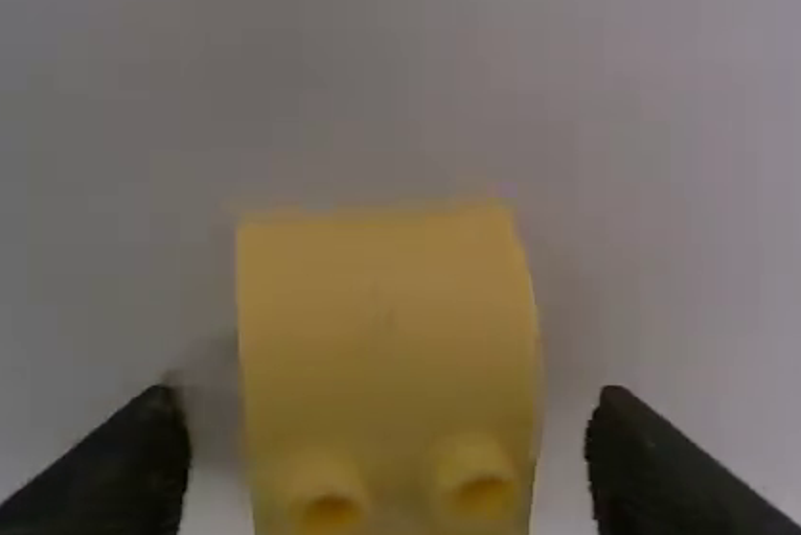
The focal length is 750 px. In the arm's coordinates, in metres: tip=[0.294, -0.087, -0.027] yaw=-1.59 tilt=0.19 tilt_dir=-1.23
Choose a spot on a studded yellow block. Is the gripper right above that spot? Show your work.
Studded yellow block: pixel (388, 353)
Where the gripper would land: (384, 430)
Gap right in the picture ≈ -0.002 m
Gap up in the picture ≈ 0.022 m
Picture right, in the arm's axes = (cos(yaw), sin(yaw)) = (cos(-1.59), sin(-1.59)) = (-0.019, -1.000)
Picture up, in the arm's axes = (-sin(yaw), cos(yaw)) = (1.000, -0.019)
Move = gap right * picture right + gap up * picture up = -0.002 * (-0.019, -1.000) + 0.022 * (1.000, -0.019) = (0.022, 0.002) m
New position = tip + move = (0.294, -0.087) + (0.022, 0.002) = (0.316, -0.085) m
Distance to move = sqrt(0.022^2 + 0.002^2) = 0.022 m
Lined up (within 0.02 m)? 0.022 >= 0.02, so no
